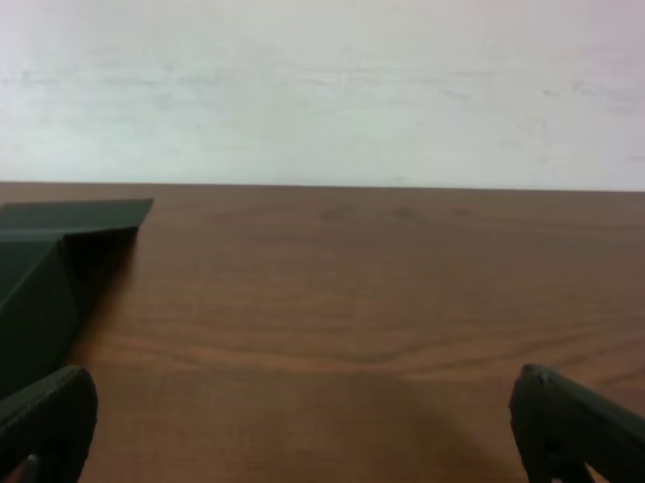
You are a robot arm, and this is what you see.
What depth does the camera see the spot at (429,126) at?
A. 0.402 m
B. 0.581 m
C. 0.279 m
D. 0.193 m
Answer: B
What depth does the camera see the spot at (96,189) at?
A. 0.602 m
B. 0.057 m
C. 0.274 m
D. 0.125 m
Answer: A
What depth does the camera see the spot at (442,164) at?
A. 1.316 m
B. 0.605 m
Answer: B
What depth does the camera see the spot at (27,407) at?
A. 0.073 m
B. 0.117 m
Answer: A
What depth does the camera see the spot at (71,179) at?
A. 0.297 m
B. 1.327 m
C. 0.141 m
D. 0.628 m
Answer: D
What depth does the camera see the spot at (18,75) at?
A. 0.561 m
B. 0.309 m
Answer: A
